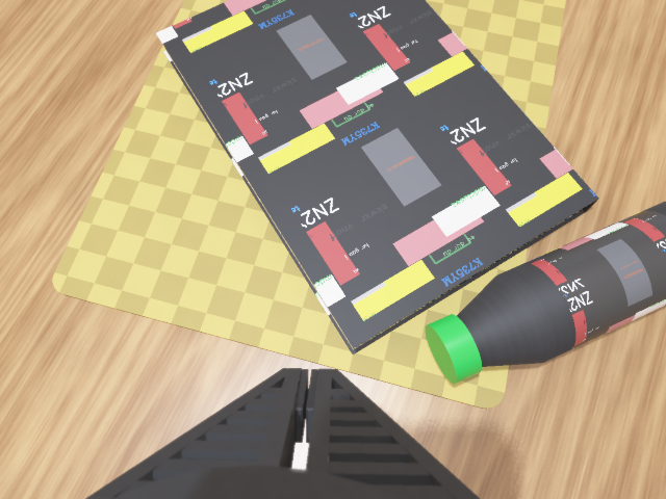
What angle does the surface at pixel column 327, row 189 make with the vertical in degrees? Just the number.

90

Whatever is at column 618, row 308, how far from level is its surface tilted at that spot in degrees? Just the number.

44

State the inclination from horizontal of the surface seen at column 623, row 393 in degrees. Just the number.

0

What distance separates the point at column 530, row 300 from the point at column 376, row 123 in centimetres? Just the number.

13.3

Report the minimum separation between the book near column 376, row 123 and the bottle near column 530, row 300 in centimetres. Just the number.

0.8

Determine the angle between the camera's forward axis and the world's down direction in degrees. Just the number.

22

